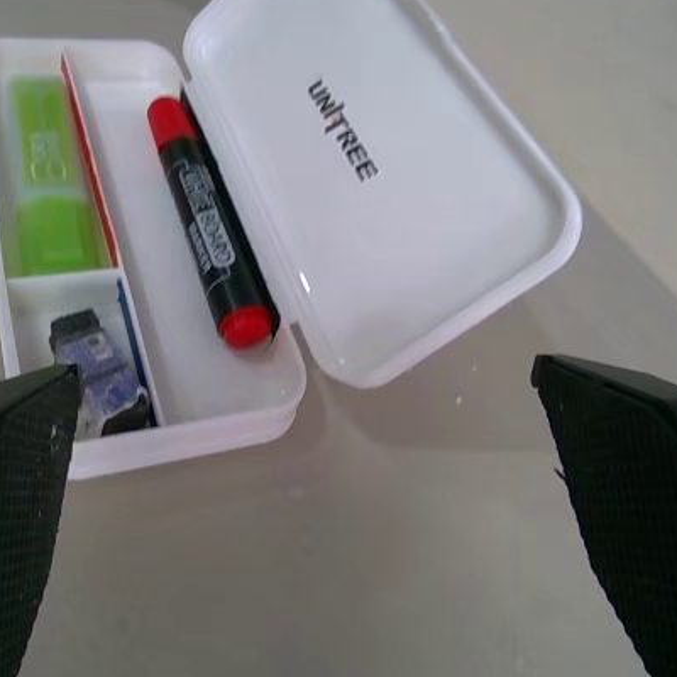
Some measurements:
Please tell me the depth of the green marker at (x=48, y=161) as seen from the camera. 0.249 m.
Give me the width of the red marker at (x=210, y=247), please. 0.019 m.
how far the red marker at (x=210, y=247) from the green marker at (x=48, y=161) 0.073 m.
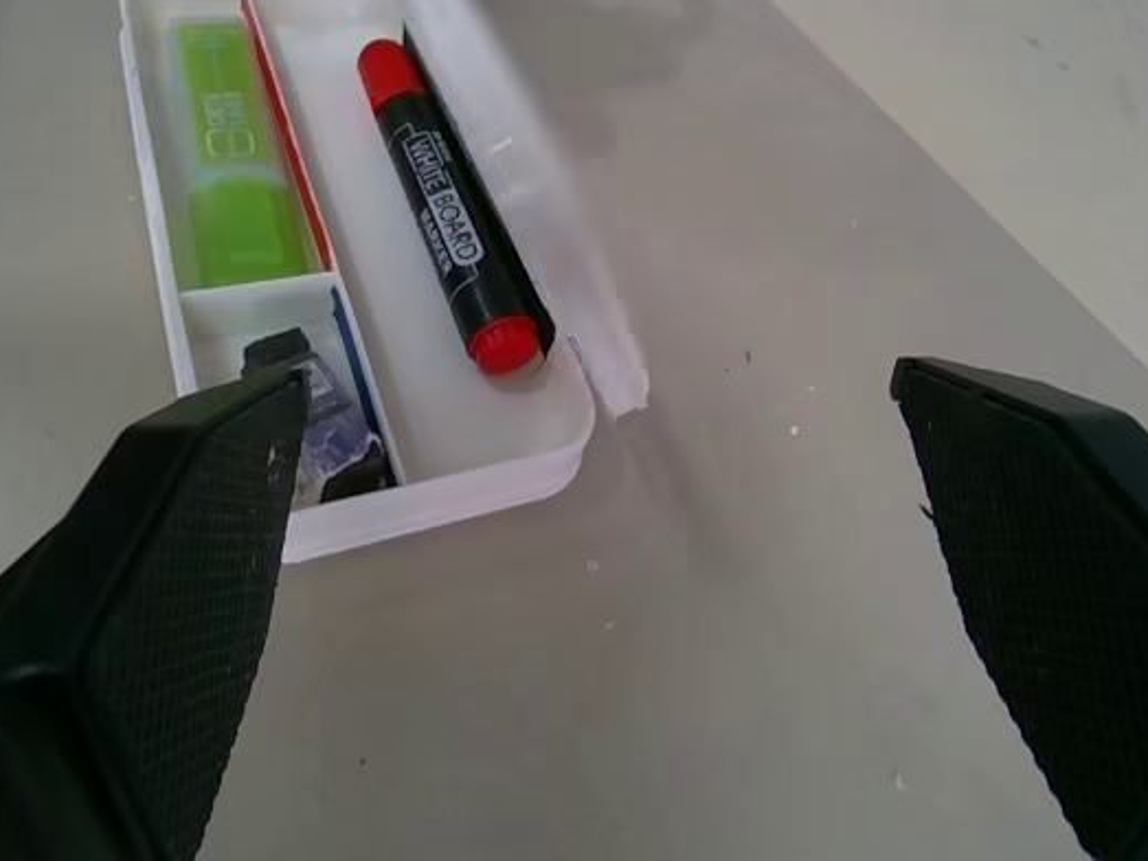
Please tell me the depth of the green marker at (x=233, y=150) as seen from the camera. 0.236 m.
how far the red marker at (x=448, y=238) from the green marker at (x=233, y=150) 0.066 m.
